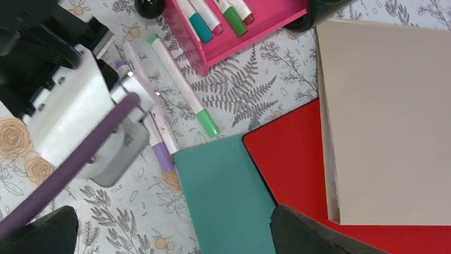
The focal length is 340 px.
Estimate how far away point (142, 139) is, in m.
0.184
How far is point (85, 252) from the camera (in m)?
0.337
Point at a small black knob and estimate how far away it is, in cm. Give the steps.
Pixel: (150, 3)
Edges: (134, 2), (164, 2)
Size in pixels = 164 − 134 = 30 px
True size ≈ 2.9 cm
Depth = focal length × true size / size in pixels = 340 × 2.9 / 30 = 32.9 cm
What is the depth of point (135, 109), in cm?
17.0
